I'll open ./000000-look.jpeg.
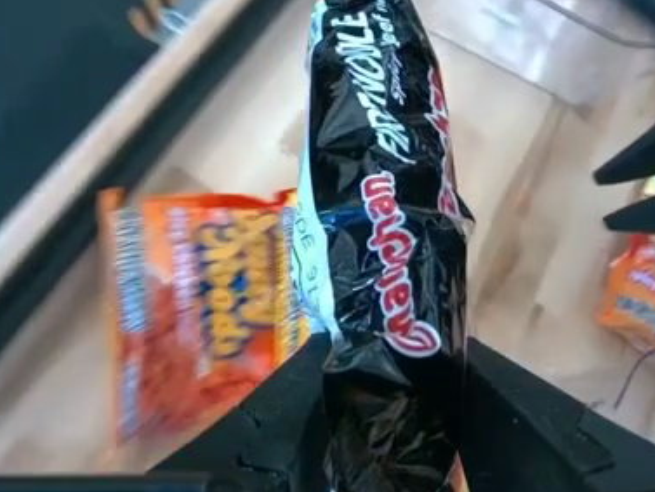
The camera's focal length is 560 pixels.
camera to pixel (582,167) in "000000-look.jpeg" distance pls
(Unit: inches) The camera is 18.1 in from pixel (582,167) in "000000-look.jpeg".
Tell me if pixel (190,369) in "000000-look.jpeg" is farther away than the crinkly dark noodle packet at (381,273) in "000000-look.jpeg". Yes
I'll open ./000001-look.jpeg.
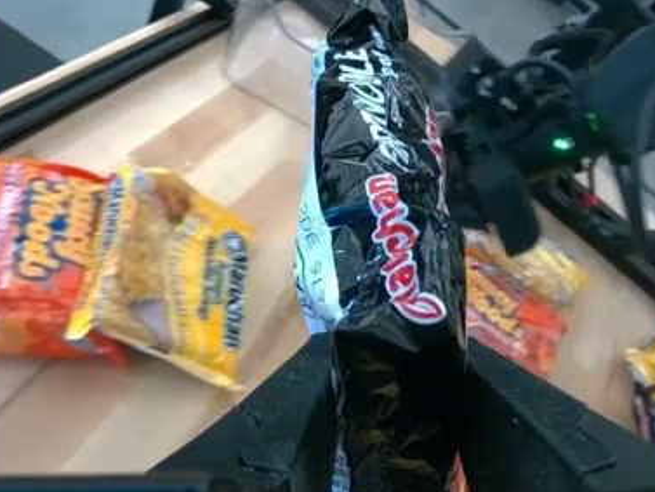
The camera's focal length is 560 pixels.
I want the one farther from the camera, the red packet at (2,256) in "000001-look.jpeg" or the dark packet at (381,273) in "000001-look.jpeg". the red packet
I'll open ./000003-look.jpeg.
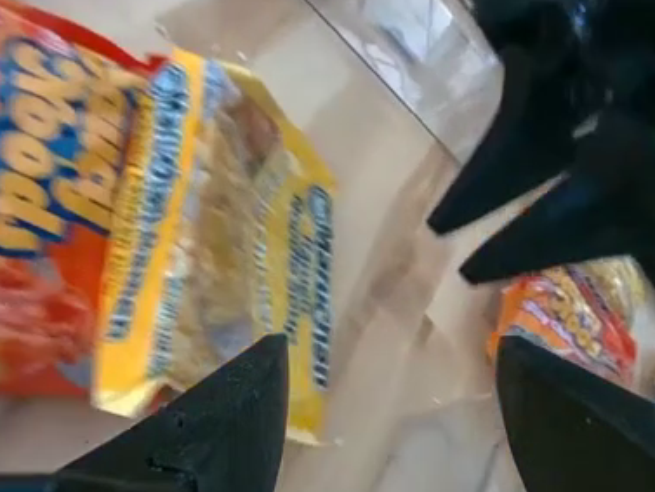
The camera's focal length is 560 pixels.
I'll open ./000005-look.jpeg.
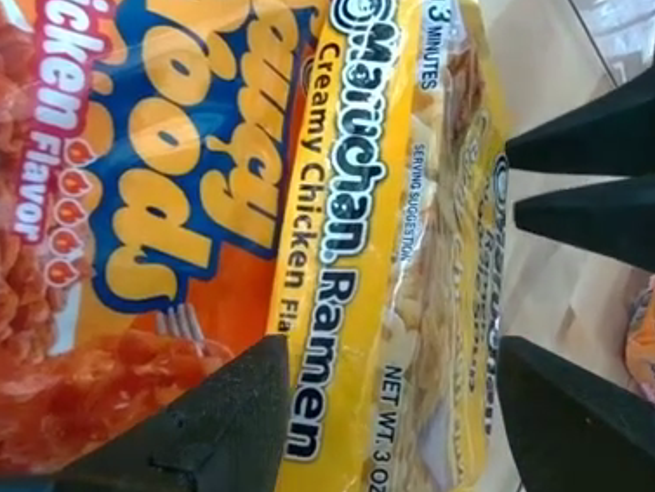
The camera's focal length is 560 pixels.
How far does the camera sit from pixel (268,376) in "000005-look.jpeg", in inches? Around 3.4 in.
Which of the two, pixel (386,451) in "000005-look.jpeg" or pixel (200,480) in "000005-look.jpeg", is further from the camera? Pixel (386,451) in "000005-look.jpeg" sits farther back.
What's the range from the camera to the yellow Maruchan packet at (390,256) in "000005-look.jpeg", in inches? Approximately 4.5 in.
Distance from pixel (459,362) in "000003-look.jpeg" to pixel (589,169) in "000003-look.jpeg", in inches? Straight line: 7.5 in.
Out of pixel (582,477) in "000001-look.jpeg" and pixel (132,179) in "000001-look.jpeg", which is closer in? Pixel (582,477) in "000001-look.jpeg" is nearer.
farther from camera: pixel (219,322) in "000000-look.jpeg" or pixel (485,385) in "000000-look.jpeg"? My answer is pixel (219,322) in "000000-look.jpeg".
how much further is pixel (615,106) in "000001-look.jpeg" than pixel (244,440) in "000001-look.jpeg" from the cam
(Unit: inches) That's about 9.6 in.
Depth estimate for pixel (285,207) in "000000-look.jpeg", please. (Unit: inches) The depth is 12.9 in.
